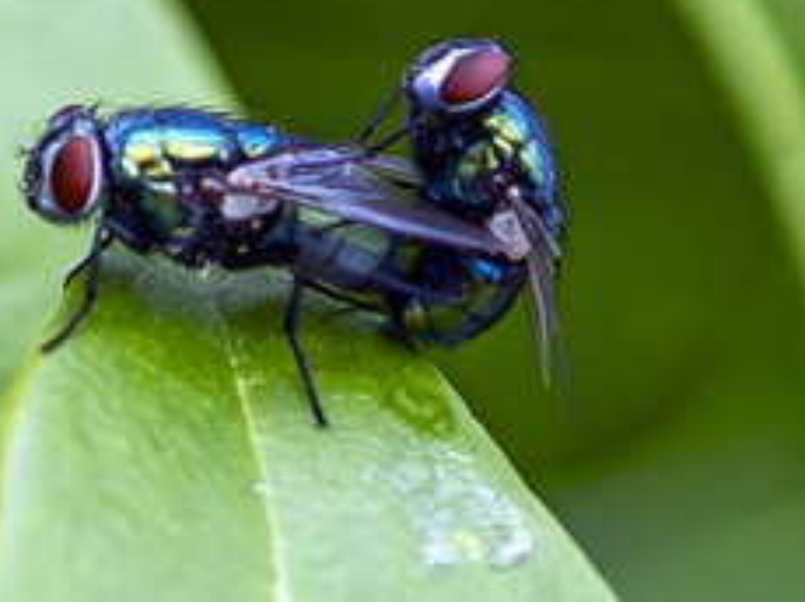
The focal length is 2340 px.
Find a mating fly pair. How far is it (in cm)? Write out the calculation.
Position in the image: (334, 201)
Edges: (26, 180), (558, 215)
Span in pixels = sqrt((558 - 26)^2 + (215 - 180)^2) = 533 px
True span ≈ 1.3 cm
Depth = focal length * true span / span in pixels = 2340 * 1.3 / 533 = 5.7 cm
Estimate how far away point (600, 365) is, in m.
0.09
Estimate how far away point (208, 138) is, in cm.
6.1
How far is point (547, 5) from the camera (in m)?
0.09
